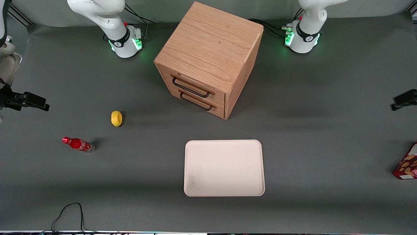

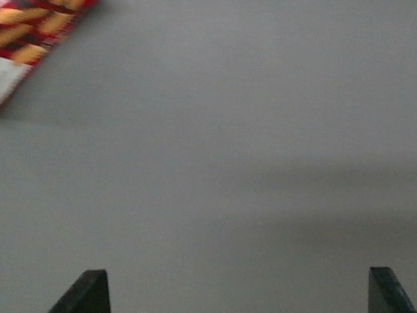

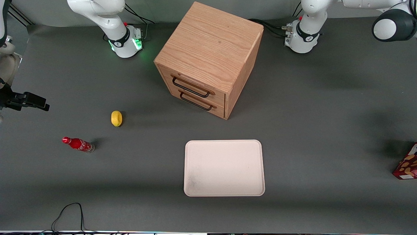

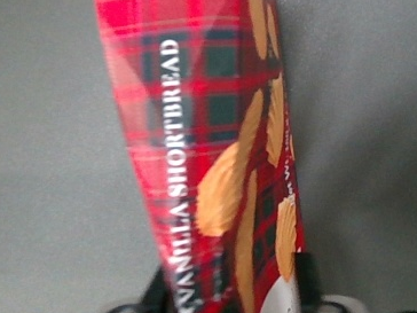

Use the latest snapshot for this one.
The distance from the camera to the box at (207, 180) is 12.4 cm.
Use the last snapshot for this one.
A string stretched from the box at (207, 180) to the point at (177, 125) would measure 1.7 cm.
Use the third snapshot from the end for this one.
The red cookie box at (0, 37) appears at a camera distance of 49.6 cm.
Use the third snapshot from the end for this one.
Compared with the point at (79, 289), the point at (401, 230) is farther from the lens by 41.4 cm.
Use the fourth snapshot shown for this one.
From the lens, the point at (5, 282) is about 27.1 cm away.
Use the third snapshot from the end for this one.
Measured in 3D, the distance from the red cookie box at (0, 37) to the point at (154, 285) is 35.6 cm.
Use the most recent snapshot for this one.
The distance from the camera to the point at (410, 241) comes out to 21.8 cm.
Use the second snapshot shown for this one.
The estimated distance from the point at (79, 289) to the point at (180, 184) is 44.3 cm.
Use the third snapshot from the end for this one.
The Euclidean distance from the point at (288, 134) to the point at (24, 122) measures 33.5 cm.
